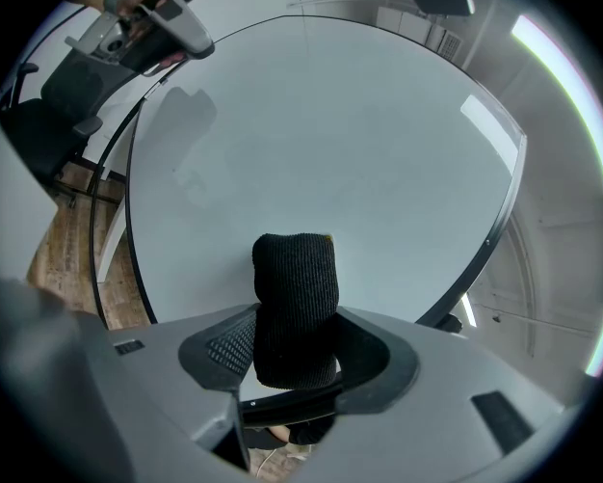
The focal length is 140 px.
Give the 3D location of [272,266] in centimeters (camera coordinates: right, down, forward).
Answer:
(-2.1, 1.8, 10.0)

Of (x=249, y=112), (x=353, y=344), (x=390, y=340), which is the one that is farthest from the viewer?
(x=249, y=112)

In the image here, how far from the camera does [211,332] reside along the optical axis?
61 millimetres

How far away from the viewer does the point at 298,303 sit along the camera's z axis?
9.6 cm

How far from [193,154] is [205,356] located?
0.827 feet

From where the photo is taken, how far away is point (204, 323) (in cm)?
6.8

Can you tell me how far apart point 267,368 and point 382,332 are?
0.294 feet

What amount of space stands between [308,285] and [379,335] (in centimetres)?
5.2

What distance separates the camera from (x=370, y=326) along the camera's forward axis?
0.073 meters

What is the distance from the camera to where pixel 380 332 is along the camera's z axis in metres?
0.065

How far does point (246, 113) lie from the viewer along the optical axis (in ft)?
0.528

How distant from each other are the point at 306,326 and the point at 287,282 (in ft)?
0.112

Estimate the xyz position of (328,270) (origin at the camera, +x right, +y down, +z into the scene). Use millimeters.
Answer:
(20, 21, 101)

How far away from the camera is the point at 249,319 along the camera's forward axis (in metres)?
0.089

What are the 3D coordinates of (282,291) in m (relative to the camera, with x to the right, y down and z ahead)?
(-0.013, 0.035, 0.097)

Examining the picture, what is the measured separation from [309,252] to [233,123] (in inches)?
8.46

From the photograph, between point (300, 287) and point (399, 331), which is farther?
point (300, 287)

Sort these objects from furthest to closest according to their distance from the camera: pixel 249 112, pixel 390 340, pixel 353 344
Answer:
pixel 249 112, pixel 353 344, pixel 390 340

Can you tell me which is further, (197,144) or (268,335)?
(197,144)

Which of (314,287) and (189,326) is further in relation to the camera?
(314,287)

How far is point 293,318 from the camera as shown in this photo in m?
0.095

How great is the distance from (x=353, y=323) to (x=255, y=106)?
10.82 inches

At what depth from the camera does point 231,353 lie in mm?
71
